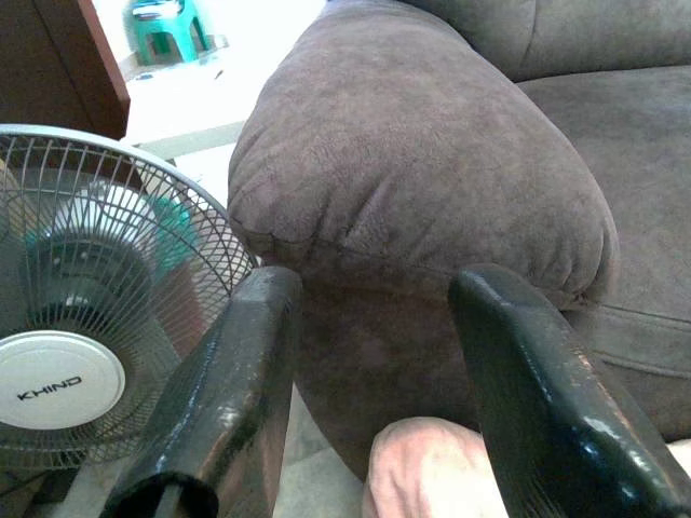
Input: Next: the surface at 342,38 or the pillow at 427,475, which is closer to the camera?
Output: The pillow at 427,475.
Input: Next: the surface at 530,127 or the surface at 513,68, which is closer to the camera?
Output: The surface at 530,127.
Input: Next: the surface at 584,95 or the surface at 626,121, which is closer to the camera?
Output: The surface at 626,121.
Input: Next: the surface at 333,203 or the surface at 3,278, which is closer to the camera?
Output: The surface at 333,203.
